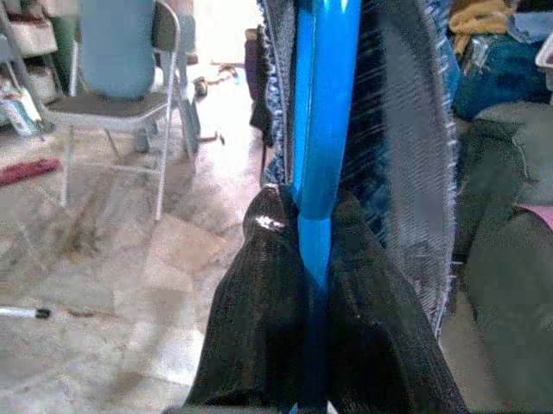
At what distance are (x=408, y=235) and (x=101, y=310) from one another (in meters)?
1.082

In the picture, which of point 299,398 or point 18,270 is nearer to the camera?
point 299,398

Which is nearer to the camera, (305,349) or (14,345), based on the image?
(305,349)

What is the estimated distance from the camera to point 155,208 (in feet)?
4.624

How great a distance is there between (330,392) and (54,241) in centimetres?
142.0

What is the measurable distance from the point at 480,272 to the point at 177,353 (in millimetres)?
823

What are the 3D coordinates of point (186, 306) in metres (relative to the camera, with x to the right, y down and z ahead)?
(-0.263, 0.303, 1.028)

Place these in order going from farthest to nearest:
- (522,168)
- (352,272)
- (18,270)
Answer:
(18,270) > (522,168) > (352,272)

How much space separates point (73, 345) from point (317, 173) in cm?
108.5

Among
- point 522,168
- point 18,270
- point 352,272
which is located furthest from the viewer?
point 18,270

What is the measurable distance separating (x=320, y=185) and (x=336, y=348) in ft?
0.098

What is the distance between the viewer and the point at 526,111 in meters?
0.901

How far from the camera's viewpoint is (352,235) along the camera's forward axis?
0.071 metres

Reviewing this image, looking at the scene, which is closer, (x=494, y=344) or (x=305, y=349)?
(x=305, y=349)

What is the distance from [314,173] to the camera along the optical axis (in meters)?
0.066

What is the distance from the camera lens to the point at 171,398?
82.5 cm

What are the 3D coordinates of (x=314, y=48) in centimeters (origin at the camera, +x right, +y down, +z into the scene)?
(0.7, -2.7, 6.1)

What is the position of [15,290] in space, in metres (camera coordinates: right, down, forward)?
(-0.789, 0.263, 1.063)

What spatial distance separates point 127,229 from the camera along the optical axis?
1298 millimetres

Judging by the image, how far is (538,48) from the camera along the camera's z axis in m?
1.002

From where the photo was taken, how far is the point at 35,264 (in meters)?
1.150

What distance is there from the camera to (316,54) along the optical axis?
0.061m

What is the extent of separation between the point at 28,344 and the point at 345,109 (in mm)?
1157
